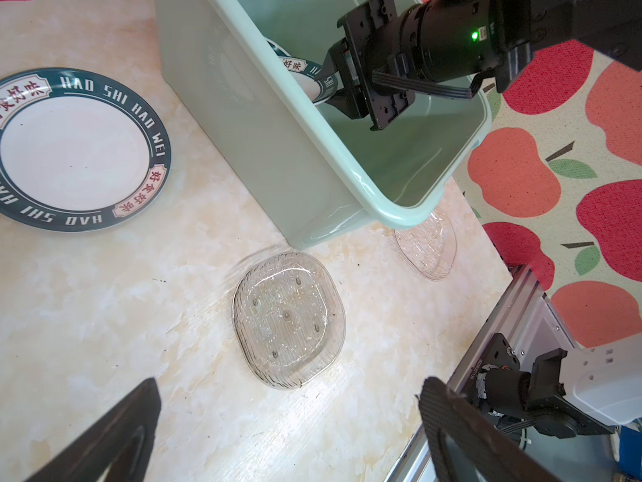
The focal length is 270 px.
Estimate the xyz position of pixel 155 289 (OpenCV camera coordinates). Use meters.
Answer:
(-0.183, 0.050, 0.279)

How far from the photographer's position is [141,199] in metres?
0.28

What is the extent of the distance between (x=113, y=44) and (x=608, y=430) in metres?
0.75

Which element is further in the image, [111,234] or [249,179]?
[249,179]

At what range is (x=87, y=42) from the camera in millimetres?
304

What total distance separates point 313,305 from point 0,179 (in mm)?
359

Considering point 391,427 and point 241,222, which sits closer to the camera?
point 241,222

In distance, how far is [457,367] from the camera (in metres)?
0.48

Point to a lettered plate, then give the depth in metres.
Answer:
(70, 154), 0.267 metres

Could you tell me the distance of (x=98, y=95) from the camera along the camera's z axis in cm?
28.7

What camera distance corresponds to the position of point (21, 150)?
244 mm

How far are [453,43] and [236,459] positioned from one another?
398 mm

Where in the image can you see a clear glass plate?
(287, 322)

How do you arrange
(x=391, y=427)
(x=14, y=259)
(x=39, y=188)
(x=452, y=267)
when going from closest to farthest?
(x=14, y=259), (x=39, y=188), (x=391, y=427), (x=452, y=267)

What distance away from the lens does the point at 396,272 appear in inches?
18.33

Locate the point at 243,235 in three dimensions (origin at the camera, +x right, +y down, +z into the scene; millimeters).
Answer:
(-104, -7, 347)

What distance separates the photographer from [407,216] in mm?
222

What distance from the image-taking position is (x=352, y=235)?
0.44 meters

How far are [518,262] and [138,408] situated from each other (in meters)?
0.79
